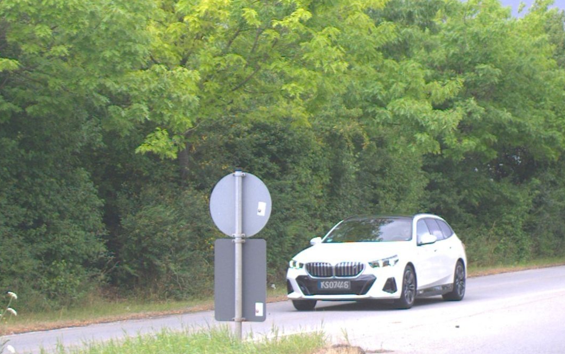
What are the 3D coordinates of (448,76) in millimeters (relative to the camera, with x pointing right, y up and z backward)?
(4649, 2799, -51230)

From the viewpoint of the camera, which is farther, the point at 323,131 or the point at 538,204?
the point at 538,204

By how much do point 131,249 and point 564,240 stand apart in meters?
27.5

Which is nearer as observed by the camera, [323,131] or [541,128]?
[323,131]

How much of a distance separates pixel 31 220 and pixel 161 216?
188 inches

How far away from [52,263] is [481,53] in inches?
982

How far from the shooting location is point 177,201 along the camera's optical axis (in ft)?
108

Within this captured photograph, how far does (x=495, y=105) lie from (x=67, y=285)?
23.6 m

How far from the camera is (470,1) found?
51.6m

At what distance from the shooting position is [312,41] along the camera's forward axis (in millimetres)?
34286

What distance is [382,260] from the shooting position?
1105 inches

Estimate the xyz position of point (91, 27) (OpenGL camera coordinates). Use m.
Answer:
(-2.69, 2.08, -25.65)

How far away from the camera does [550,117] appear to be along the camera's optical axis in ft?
174

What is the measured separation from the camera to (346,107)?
40.1 m

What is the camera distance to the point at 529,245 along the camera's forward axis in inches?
2127

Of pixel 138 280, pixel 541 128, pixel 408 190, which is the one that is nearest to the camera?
pixel 138 280

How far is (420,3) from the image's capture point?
4306 cm

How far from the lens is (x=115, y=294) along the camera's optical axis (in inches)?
1203

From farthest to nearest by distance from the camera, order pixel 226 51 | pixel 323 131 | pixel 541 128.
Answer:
pixel 541 128, pixel 323 131, pixel 226 51

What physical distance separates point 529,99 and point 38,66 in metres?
26.9

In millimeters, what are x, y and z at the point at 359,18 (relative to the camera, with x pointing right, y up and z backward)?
(1497, 3064, -35460)

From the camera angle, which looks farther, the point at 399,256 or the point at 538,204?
the point at 538,204

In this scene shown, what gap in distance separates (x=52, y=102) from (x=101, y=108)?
8.52 ft
